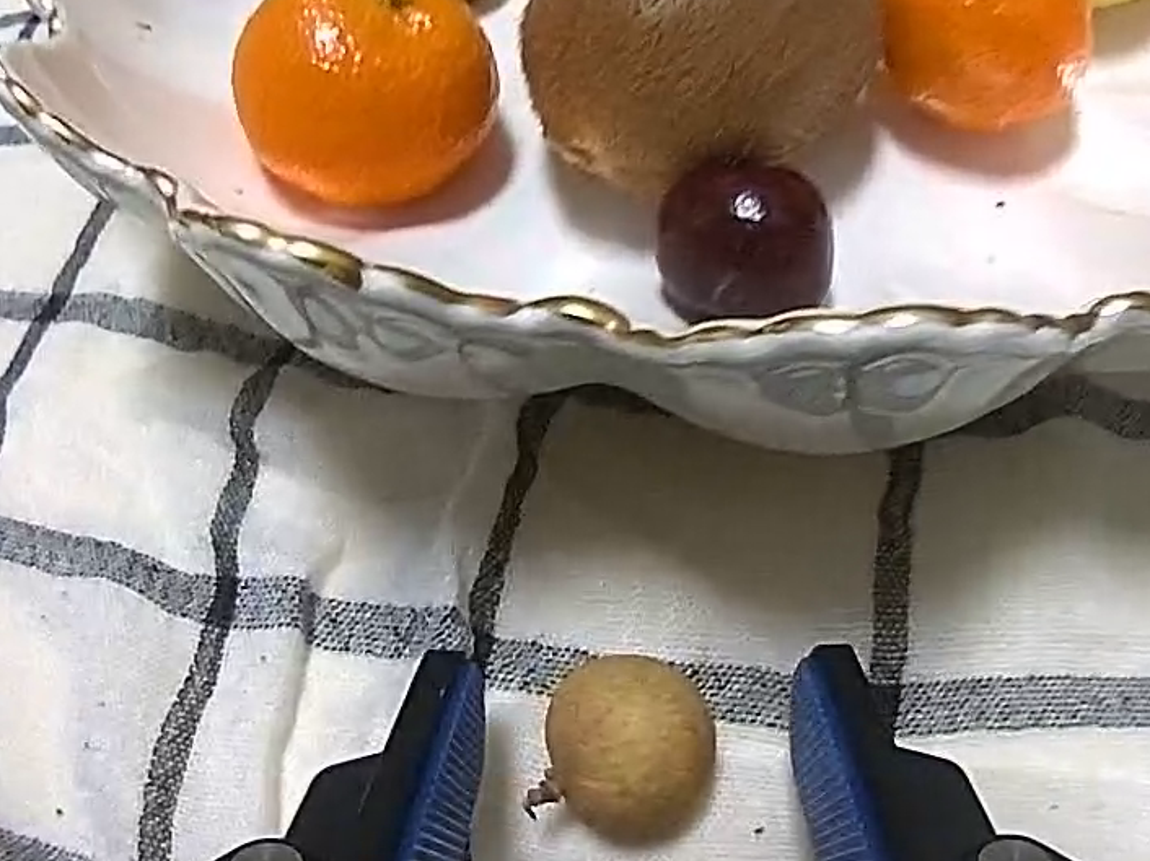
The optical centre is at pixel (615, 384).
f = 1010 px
Could you estimate the x, y, z coordinates of the kiwi relative to the camera? I'd like them in m, and the axes are x right, y down, z forward. 0.010, -0.059, 0.146
With axes x right, y down, z forward, give the vector in m that goes from the camera to the dark plum. 0.016, -0.026, 0.148
Express the location of the tan longan relative to the camera as a 3D vector in m, with the axes being x right, y down, z forward. -0.001, 0.042, 0.120
